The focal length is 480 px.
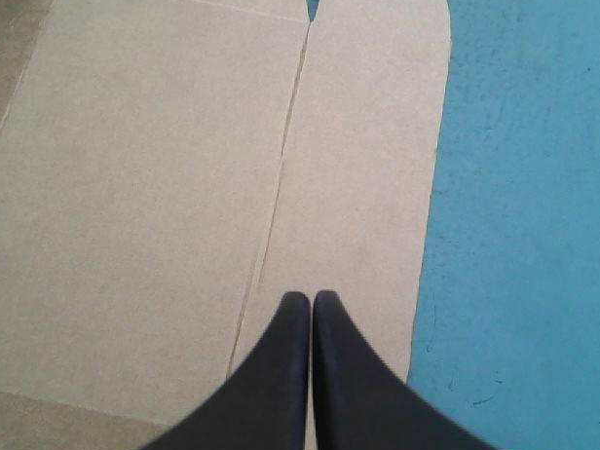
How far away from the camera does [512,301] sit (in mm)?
292

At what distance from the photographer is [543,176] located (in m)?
0.311

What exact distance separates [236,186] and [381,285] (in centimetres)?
11.1

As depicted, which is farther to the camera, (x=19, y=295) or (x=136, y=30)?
(x=136, y=30)

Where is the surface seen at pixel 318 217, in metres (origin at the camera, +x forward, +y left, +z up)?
(0.305, -0.011, 0.005)

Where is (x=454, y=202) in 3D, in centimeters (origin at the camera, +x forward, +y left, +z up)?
(30.8, -9.9, 1.5)

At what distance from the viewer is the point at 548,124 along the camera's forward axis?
32.0cm

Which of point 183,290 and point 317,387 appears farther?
point 183,290

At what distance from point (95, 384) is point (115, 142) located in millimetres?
150

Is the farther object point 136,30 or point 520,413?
point 136,30

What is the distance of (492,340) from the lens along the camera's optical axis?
0.941 ft

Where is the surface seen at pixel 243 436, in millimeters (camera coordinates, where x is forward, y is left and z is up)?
(64, 7, -27)

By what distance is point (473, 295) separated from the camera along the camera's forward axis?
29.3cm

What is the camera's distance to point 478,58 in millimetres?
333

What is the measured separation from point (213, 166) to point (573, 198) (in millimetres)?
231

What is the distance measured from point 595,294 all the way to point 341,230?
15.6cm

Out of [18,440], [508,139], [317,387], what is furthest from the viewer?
[508,139]

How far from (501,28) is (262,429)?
0.352 m

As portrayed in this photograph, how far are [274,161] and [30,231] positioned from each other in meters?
0.158

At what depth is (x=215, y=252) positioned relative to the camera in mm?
299

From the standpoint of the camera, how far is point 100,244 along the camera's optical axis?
30.1cm

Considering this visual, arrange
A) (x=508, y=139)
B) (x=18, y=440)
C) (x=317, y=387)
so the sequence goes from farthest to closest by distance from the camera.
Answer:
(x=508, y=139) → (x=18, y=440) → (x=317, y=387)

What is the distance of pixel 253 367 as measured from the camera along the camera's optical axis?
8.5 cm
